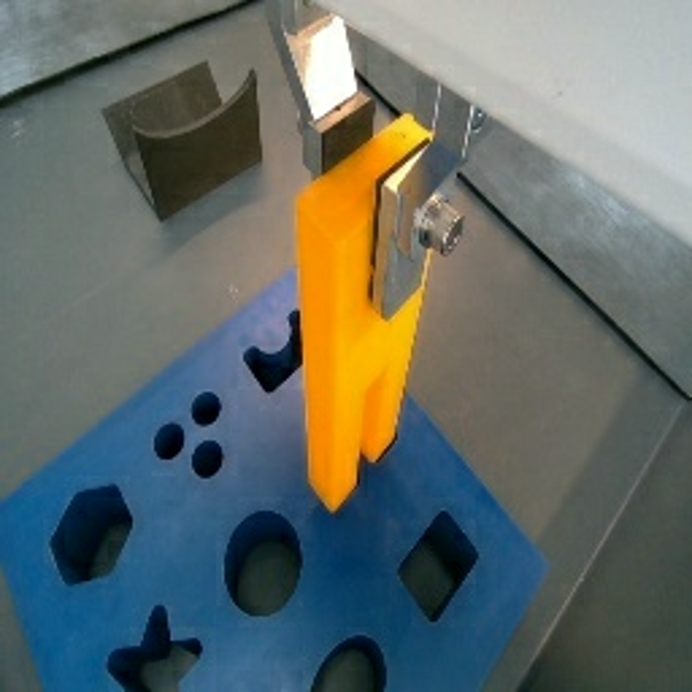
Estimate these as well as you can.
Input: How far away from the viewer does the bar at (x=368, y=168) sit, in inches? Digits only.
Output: 5
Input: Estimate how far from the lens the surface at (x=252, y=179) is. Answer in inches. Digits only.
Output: 17
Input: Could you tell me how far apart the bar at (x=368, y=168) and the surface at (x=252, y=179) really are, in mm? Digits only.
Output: 343
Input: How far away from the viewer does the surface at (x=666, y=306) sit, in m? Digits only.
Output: 0.36
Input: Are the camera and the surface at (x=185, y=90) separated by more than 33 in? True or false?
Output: False
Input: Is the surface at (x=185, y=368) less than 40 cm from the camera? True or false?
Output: True
